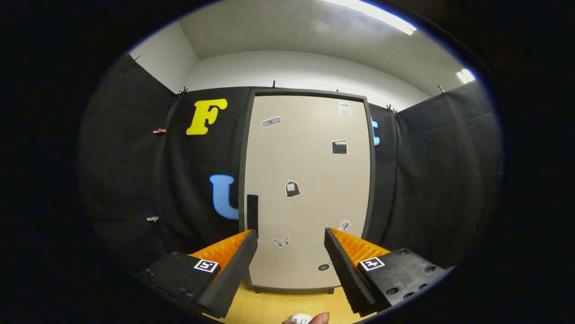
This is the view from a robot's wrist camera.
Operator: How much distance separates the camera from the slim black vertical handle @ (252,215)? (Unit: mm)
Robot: Around 378 mm.
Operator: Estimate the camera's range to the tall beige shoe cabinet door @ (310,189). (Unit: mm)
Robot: Roughly 380 mm.
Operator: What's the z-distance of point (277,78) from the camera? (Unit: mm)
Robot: Estimated at 979 mm.
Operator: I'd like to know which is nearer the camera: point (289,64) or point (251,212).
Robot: That's point (251,212).
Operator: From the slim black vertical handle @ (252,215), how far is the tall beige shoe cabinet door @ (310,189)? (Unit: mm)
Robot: It comes to 178 mm.
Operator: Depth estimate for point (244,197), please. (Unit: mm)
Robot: Estimated at 383 mm.
